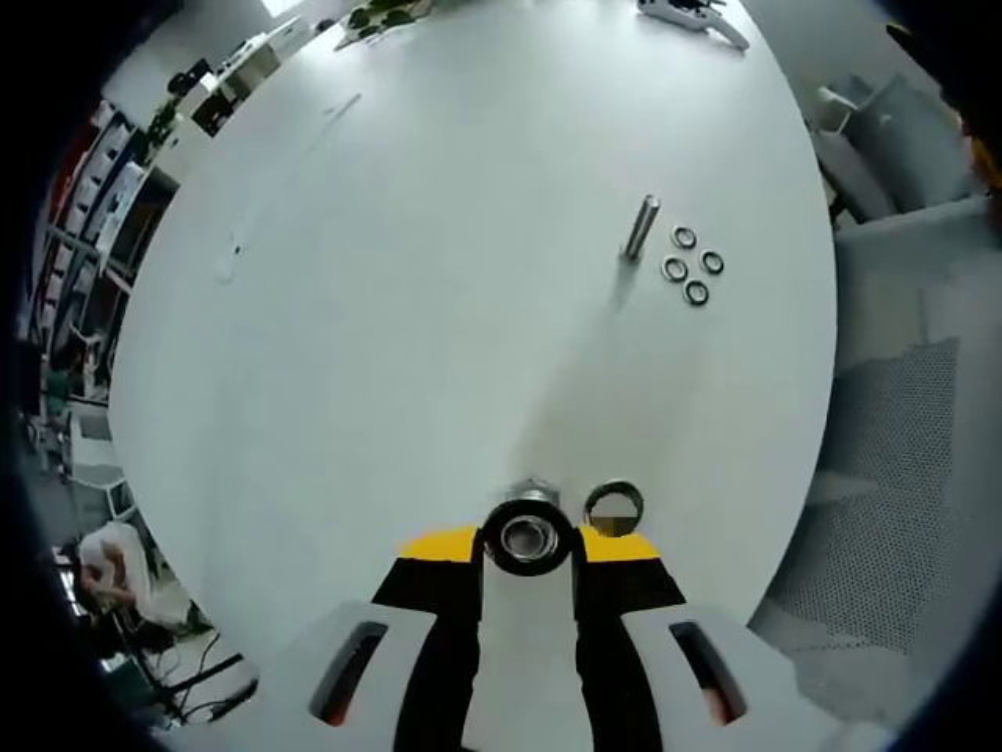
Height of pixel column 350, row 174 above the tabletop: 0.0 in
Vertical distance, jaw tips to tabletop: 2.7 in
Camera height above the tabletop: 7.7 in
